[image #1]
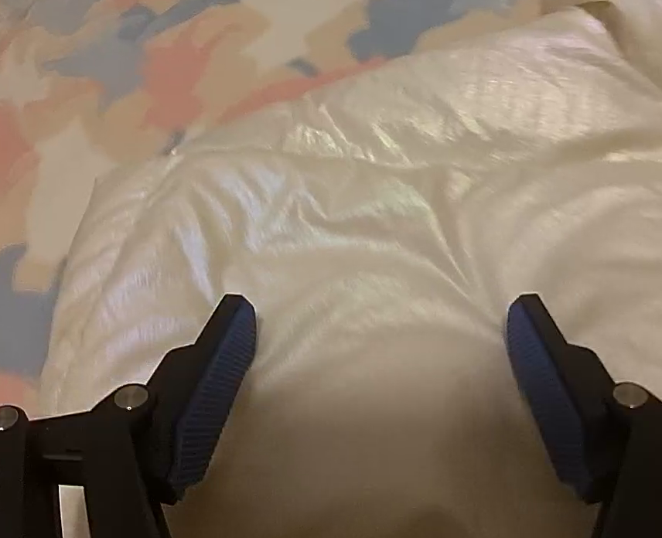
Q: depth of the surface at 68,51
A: 35.6 cm.
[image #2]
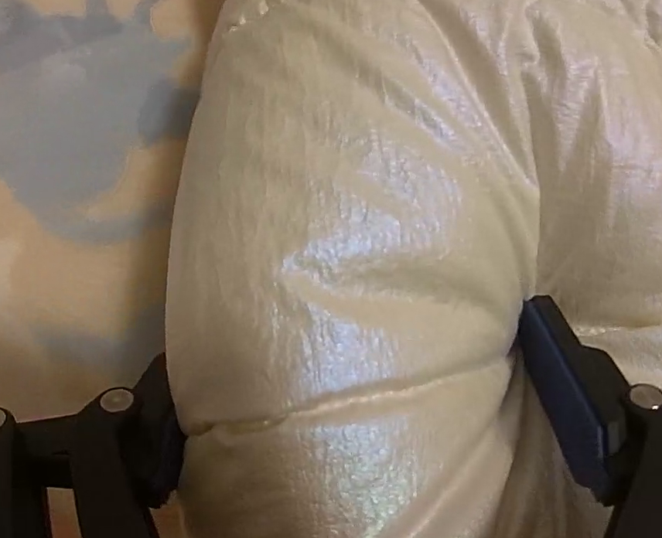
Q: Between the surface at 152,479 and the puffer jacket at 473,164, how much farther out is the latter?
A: 2.6 cm.
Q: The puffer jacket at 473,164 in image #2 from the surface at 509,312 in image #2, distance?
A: 3.4 cm.
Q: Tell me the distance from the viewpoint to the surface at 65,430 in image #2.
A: 7.6 cm.
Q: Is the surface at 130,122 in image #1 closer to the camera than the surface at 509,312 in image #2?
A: No.
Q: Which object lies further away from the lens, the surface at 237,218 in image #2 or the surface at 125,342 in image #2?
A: The surface at 125,342 in image #2.
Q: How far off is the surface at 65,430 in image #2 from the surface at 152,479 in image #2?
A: 1.9 cm.
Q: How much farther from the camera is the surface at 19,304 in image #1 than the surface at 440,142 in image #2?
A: 12.4 cm.
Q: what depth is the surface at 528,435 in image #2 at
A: 9.3 cm.
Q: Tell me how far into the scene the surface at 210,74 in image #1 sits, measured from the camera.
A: 29.6 cm.
